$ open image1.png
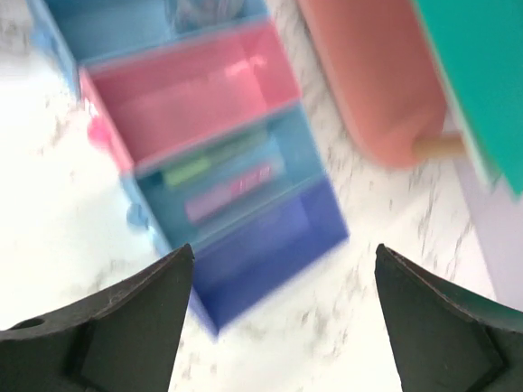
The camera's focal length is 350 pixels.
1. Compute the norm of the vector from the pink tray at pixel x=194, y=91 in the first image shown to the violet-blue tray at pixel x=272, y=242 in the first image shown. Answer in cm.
18
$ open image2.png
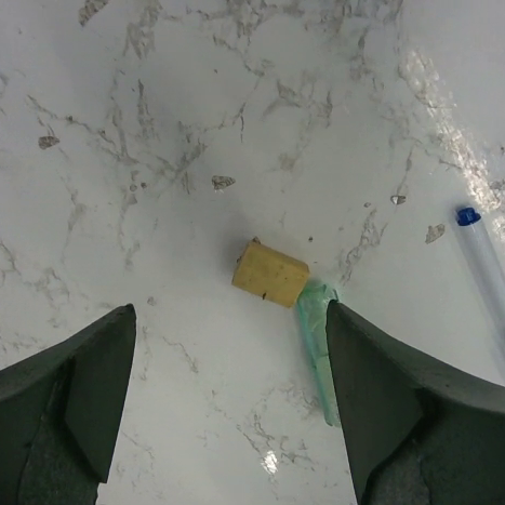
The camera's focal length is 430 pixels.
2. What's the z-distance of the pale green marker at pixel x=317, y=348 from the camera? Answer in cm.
22
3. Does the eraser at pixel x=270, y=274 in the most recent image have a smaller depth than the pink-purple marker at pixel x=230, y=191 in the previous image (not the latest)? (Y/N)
Y
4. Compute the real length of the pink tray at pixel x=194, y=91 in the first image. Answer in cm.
18
